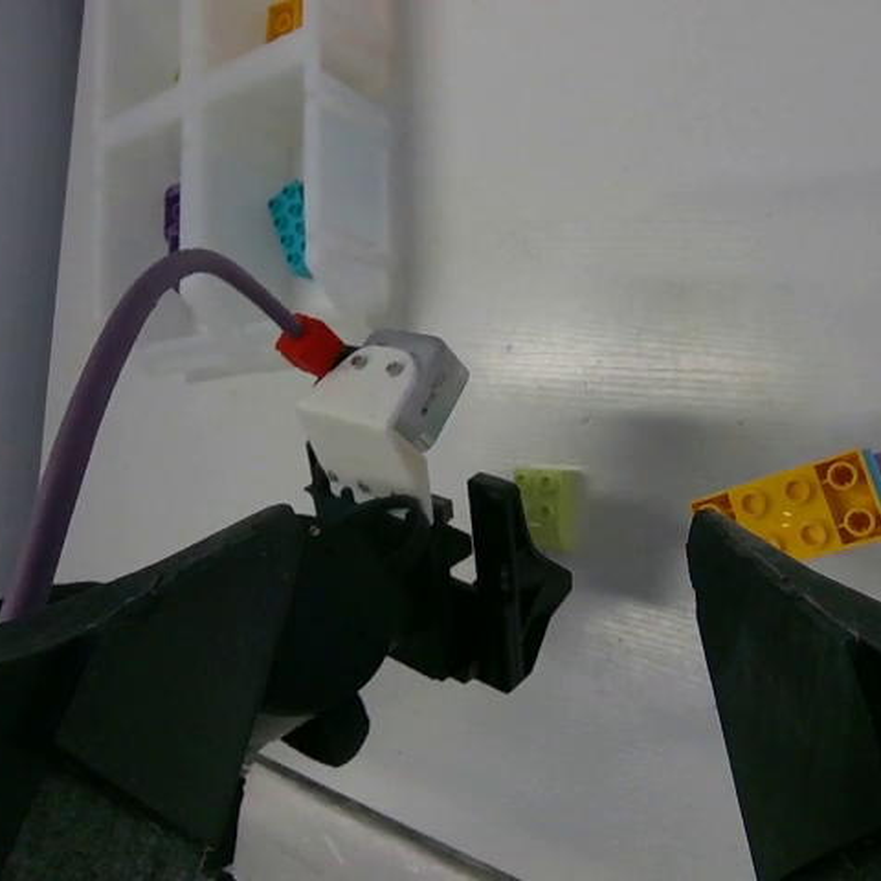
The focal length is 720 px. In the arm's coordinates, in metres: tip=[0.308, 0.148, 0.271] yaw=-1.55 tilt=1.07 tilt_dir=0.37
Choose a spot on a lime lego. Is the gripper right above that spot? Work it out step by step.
Lime lego: pixel (549, 503)
Where the gripper would land: (774, 512)
Offset right in the image ≈ -0.119 m
Offset up in the image ≈ 0.004 m
Image right, in the arm's axes = (cos(yaw), sin(yaw)) = (cos(-1.55), sin(-1.55)) = (0.021, -1.000)
Image up, in the arm's axes = (-sin(yaw), cos(yaw)) = (1.000, 0.021)
Move = offset right * image right + offset up * image up = -0.119 * (0.021, -1.000) + 0.004 * (1.000, 0.021) = (0.002, 0.119) m
Target = tip + move = (0.308, 0.148) + (0.002, 0.119) = (0.310, 0.267) m
Distance to move = sqrt(0.002^2 + 0.119^2) = 0.119 m
Lined up (within 0.02 m)? 0.119 >= 0.02, so no
